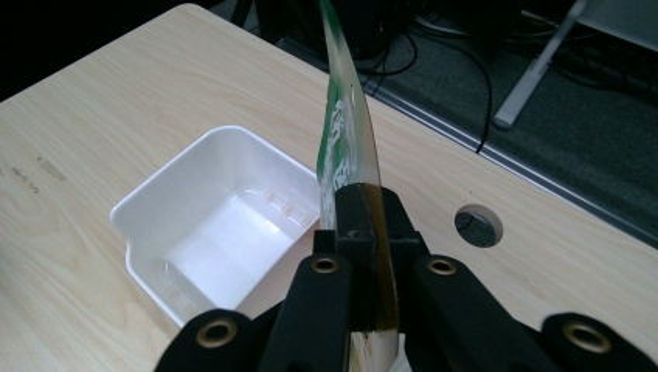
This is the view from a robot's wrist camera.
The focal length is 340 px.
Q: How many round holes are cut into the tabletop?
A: There is one round hole in the tabletop.
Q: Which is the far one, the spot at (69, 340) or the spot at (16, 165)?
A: the spot at (16, 165)
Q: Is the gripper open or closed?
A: Closed on an item
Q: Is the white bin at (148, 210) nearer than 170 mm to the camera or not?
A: no
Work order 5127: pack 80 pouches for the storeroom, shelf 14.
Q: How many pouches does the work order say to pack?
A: The work order says to pack 80 pouches.
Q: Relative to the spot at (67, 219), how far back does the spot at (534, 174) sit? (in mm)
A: 905 mm
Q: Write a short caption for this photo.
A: Gripper at work over a wooden desk
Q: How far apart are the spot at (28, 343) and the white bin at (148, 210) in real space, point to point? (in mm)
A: 158 mm
